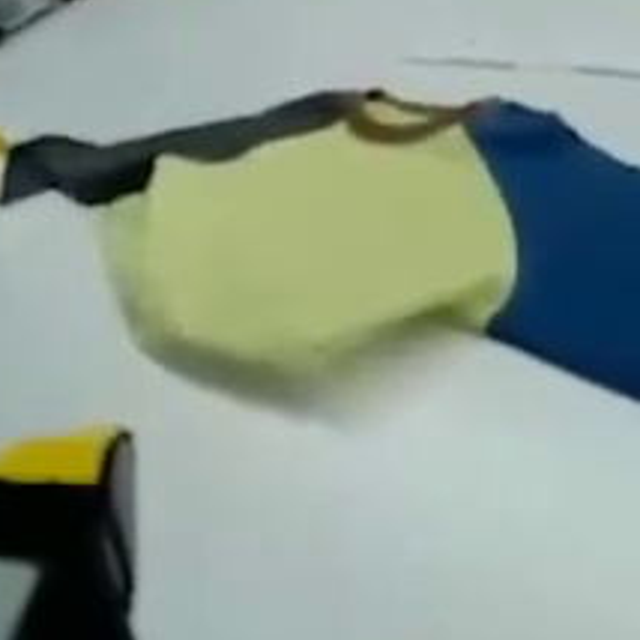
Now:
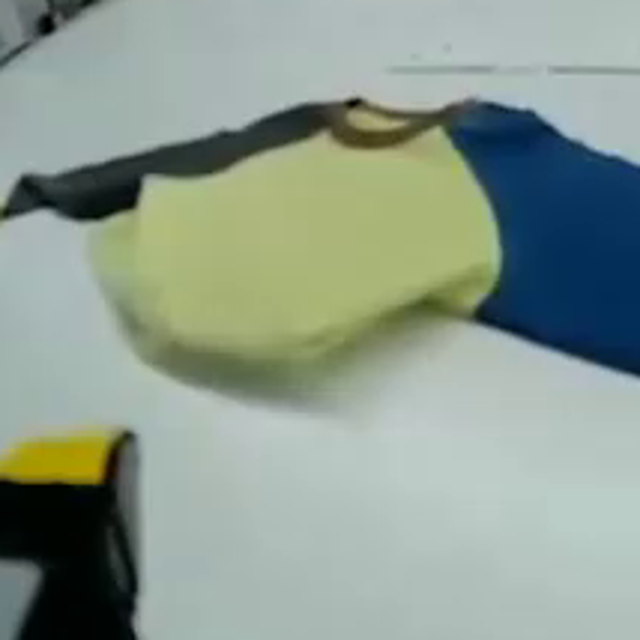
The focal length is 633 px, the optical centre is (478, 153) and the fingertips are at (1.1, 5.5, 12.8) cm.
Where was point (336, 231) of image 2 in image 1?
[349, 231]
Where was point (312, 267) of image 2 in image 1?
[323, 269]
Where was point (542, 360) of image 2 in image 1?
[554, 381]
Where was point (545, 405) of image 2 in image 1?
[555, 428]
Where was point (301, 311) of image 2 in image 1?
[310, 314]
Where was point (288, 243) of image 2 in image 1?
[299, 241]
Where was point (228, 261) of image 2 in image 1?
[237, 258]
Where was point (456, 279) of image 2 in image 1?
[468, 290]
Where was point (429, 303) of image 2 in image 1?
[440, 314]
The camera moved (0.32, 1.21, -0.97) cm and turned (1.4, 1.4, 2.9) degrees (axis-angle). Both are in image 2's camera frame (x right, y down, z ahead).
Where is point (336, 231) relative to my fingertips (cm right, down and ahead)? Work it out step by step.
Same point in image 1: (349, 231)
Lens distortion: small
Without the rotation = (349, 231) rotated by (-1.4, -1.4, -2.9) degrees = (337, 254)
Shift in y = 254 - 231 = 23 px
Pixels from centre = 254 - 153 = 101 px
Depth = (focal length * move down - pixels from centre * move ahead) / shift = (633 * 1.21 - 101 * (-0.97)) / 23 = (765.93 - (-97.97)) / 23 = 863.9 / 23 = 37.6 cm
Right of the camera: about -8.7 cm
Down from the camera: about 4.7 cm
From the fingertips = (right, down, depth) - fingertips = (-8.7, 4.7, 37.6) - (1.1, 5.5, 12.8) = (-9.8, -0.8, 24.8) cm
Between the fingers? no
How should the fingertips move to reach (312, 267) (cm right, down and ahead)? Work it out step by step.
Same point in image 1: (323, 269)
Lens distortion: small
Without the rotation = (323, 269) rotated by (-1.4, -1.4, -2.9) degrees = (312, 294)
Shift in y = 294 - 267 = 27 px
Pixels from centre = 294 - 153 = 141 px
Depth = (focal length * move down - pixels from centre * move ahead) / shift = (633 * 1.21 - 141 * (-0.97)) / 27 = (765.93 - (-136.77)) / 27 = 902.7 / 27 = 33.4 cm
Right of the camera: about -9.1 cm
Down from the camera: about 6.2 cm
From the fingertips = (right, down, depth) - fingertips = (-9.1, 6.2, 33.4) - (1.1, 5.5, 12.8) = (-10.2, 0.7, 20.6) cm
Between the fingers? no
